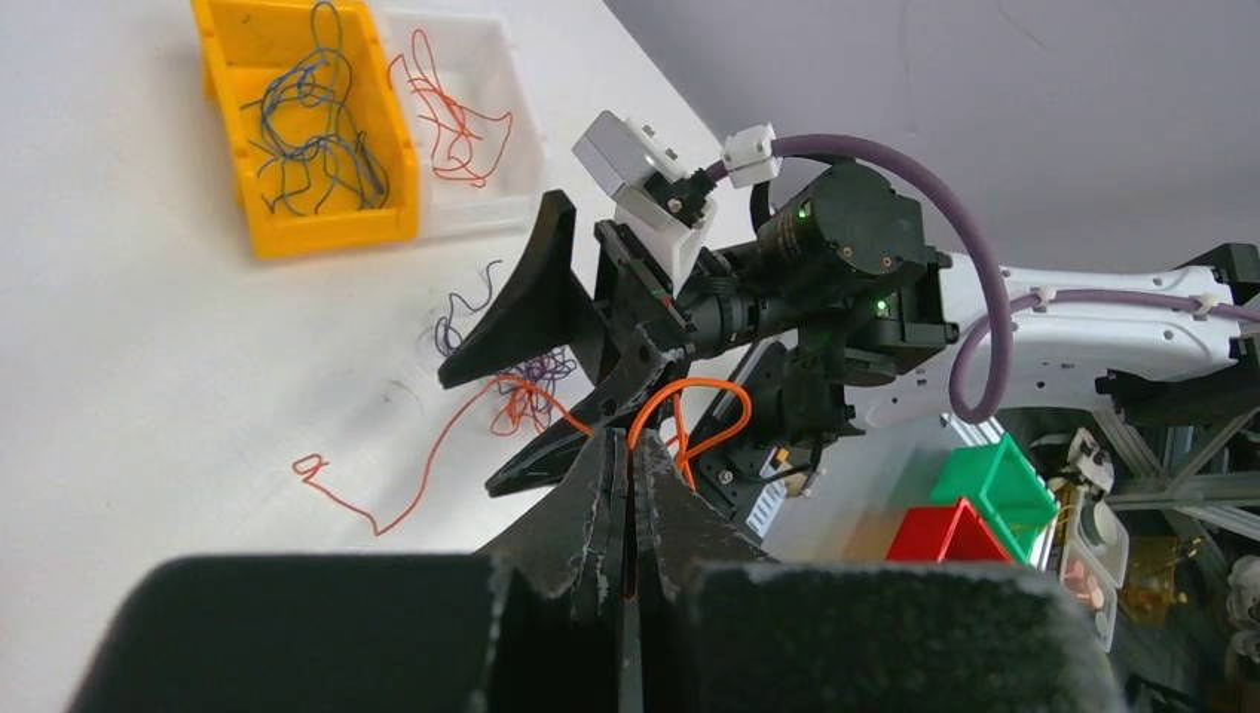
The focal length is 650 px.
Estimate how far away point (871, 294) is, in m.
0.332
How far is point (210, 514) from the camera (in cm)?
43.5
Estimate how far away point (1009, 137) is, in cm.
66.7
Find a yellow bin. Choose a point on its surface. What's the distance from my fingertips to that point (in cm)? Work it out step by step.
Where the fingertips would meet: pixel (631, 442), depth ≈ 14.9 cm
Yellow bin: pixel (256, 33), depth ≈ 47.9 cm
Ahead = object depth - fingertip depth = 47.9 - 14.9 = 33.0 cm
Right of the fingertips ≈ -28.6 cm
Down from the fingertips ≈ -26.6 cm
Distance = √(ahead² + right² + down²) = √(33.0² + (-28.6)² + (-26.6)²) = 51.1 cm
